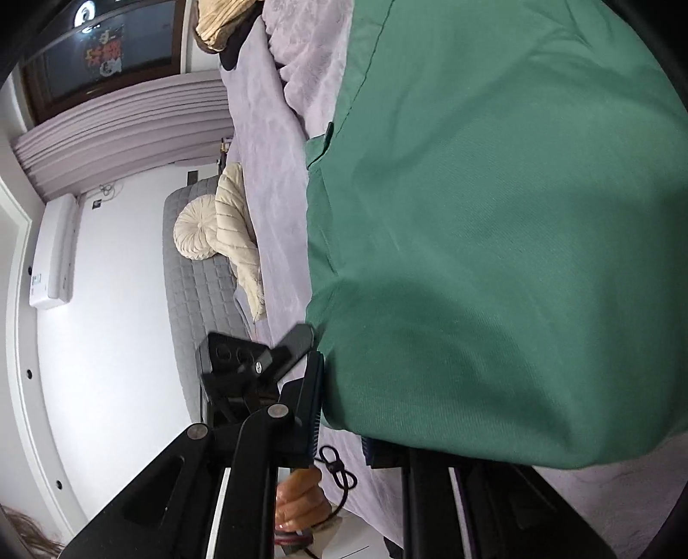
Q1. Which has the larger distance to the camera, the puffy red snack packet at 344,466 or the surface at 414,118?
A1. I can't find the puffy red snack packet in this picture.

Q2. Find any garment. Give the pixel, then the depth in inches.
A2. 516,236, 3.5 inches

